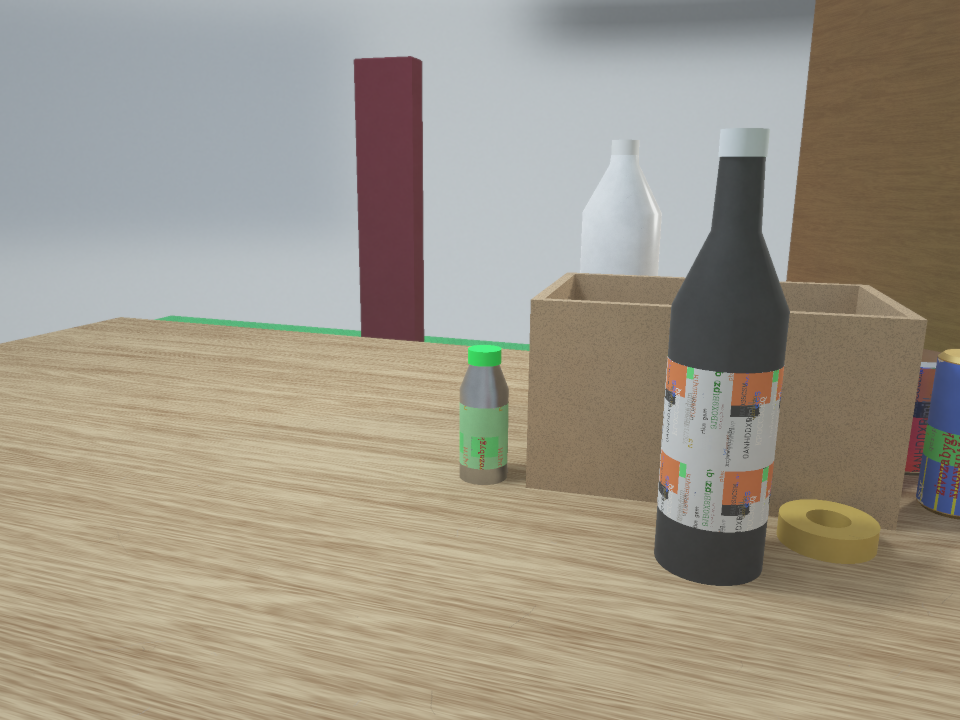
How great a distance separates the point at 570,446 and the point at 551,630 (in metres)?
0.22

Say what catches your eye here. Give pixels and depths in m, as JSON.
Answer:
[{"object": "bottle", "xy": [483, 418], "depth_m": 0.667}]

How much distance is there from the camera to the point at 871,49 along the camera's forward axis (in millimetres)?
4822

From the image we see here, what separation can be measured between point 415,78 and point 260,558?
72.79 inches

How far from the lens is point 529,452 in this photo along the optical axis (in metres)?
0.67

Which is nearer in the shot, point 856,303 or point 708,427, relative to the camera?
point 708,427

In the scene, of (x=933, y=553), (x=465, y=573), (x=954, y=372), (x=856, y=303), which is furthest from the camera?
(x=856, y=303)

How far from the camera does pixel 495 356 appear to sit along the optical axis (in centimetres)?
66.5

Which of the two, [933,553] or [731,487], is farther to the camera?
[933,553]

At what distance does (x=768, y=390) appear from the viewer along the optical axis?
0.49 metres

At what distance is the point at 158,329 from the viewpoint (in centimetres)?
135.1

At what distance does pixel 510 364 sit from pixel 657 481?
0.50 metres

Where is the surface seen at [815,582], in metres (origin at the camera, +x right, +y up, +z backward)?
(0.232, -0.154, -0.523)

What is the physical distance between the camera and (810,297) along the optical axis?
75.6 centimetres

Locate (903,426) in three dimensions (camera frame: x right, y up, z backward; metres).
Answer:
(0.326, -0.051, -0.583)

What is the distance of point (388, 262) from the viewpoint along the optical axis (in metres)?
2.27

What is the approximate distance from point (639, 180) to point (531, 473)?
357 mm

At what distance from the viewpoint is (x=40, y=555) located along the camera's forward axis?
54.9 centimetres
